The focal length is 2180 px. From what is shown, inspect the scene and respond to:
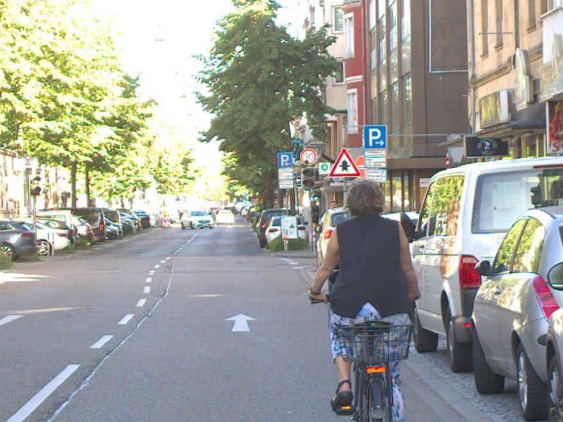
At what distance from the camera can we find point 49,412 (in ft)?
54.0

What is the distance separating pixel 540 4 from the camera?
156ft

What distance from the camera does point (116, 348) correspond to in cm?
2359

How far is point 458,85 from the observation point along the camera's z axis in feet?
250

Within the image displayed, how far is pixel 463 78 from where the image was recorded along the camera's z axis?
76.3 meters

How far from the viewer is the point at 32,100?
7432 cm
